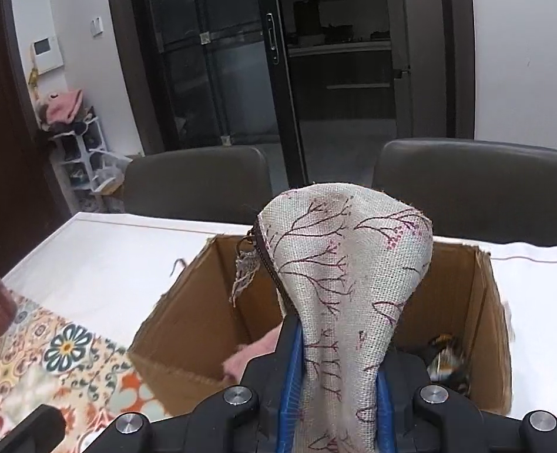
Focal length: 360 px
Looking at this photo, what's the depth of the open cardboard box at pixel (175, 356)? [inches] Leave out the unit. 10.3
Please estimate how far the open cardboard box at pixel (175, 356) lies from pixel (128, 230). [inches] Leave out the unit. 20.3
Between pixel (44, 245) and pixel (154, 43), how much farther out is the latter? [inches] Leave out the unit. 31.3
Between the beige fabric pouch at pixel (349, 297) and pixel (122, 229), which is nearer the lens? beige fabric pouch at pixel (349, 297)
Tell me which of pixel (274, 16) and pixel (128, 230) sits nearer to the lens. pixel (128, 230)
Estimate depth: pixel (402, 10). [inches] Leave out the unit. 46.5
